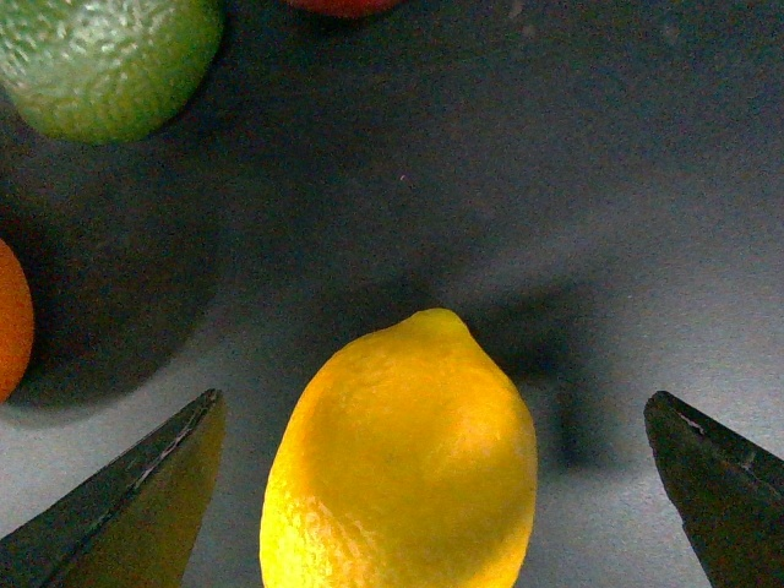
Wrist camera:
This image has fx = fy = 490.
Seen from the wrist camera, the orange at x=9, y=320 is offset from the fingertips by 13.9 cm to the left.
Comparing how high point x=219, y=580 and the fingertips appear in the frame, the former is lower.
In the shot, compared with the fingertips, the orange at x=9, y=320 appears higher.
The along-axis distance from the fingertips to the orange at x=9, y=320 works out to 6.3 cm.
